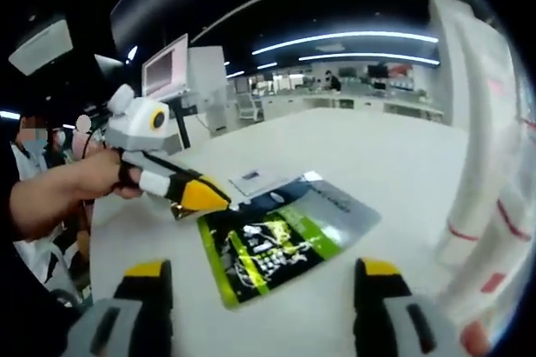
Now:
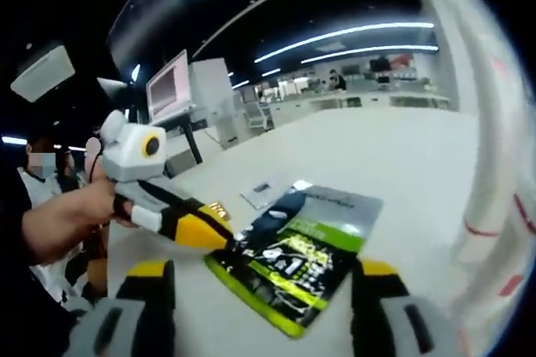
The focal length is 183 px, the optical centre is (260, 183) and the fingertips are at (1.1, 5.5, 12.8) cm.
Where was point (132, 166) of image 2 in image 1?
[140, 136]
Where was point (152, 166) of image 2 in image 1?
[156, 139]
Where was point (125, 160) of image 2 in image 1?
[134, 130]
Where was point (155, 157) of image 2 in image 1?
[159, 131]
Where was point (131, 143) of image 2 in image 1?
[141, 115]
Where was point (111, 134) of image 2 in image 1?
[120, 106]
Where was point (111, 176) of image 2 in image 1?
[117, 146]
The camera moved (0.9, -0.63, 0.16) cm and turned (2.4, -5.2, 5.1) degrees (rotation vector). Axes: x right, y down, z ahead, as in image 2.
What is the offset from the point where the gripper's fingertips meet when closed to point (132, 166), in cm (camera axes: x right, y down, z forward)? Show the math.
In image 1: (140, 136)
Lens distortion: too large to triangulate
Estimated depth ≈ 16.1 cm
Right of the camera ≈ -13.8 cm
Down from the camera ≈ -1.9 cm
From the fingertips = (right, down, depth) - fingertips = (-13.8, -1.9, 16.1) - (1.1, 5.5, 12.8) = (-14.9, -7.4, 3.3) cm
Between the fingers? no
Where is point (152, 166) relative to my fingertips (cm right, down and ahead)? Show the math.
In image 1: (156, 139)
Lens distortion: too large to triangulate
Estimated depth ≈ 19.0 cm
Right of the camera ≈ -12.9 cm
Down from the camera ≈ -2.1 cm
From the fingertips = (right, down, depth) - fingertips = (-12.9, -2.1, 19.0) - (1.1, 5.5, 12.8) = (-14.0, -7.6, 6.2) cm
Between the fingers? no
